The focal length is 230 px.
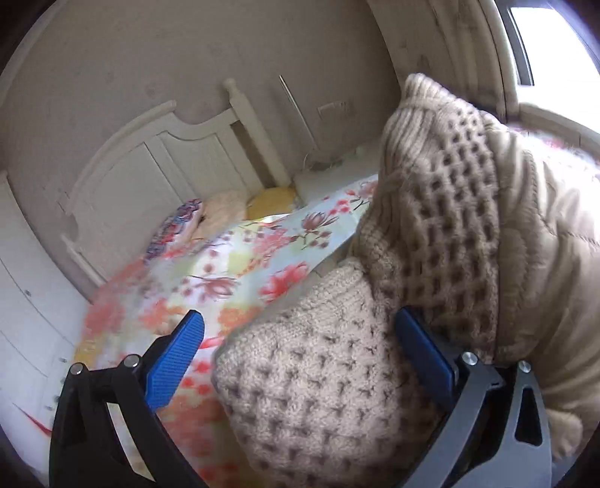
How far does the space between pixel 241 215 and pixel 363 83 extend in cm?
85.2

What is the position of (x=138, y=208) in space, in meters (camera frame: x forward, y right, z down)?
(1.004, -0.845, -0.207)

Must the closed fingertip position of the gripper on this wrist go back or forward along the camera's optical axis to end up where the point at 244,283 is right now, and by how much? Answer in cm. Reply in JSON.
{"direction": "forward", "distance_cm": 20.3}

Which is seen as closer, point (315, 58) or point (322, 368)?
point (322, 368)

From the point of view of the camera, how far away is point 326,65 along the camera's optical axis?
32.29 inches

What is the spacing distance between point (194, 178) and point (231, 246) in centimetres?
77.1

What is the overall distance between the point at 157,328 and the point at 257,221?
280mm

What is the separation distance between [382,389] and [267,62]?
1136 millimetres

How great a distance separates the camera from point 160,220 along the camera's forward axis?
105.9 centimetres

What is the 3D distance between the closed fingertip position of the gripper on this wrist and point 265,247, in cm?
27.1

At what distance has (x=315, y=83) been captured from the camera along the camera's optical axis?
864 mm

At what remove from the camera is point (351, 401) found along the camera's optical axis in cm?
7.4

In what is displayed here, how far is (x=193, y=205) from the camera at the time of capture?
35.11 inches

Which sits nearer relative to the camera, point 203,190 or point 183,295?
point 183,295

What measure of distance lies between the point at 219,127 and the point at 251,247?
2.522 feet

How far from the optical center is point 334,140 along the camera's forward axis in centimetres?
101.9

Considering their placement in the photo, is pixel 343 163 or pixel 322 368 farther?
pixel 343 163

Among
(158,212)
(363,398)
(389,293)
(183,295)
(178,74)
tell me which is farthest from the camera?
(158,212)

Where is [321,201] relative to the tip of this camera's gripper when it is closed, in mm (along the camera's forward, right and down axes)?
(302, 45, -121)

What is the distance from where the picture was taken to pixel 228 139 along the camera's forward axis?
925mm

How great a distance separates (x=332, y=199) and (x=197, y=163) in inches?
31.90

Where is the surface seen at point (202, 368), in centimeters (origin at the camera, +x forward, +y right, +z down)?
(21.5, -10.6, 13.4)

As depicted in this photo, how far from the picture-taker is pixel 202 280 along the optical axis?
336 mm

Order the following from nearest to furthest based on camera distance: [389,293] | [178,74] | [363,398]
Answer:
[363,398], [389,293], [178,74]

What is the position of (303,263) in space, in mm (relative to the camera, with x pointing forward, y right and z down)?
(323, 7, 22)

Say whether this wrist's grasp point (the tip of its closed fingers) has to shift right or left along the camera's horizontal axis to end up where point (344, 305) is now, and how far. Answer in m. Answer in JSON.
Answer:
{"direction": "right", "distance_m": 0.022}

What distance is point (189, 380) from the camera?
20.4 cm
